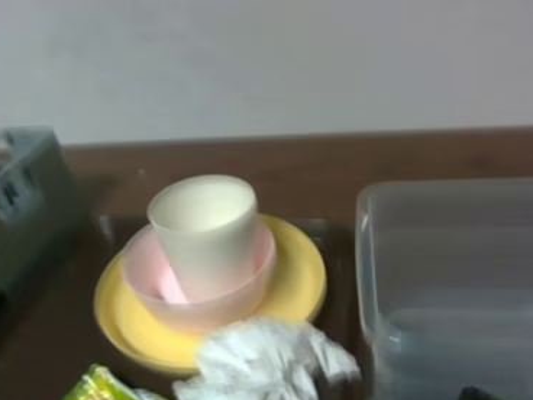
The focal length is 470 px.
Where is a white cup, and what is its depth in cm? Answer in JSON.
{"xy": [204, 209], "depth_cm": 35.8}
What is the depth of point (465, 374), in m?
0.21
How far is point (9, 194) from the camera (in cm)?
43.1
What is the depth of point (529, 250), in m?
0.30
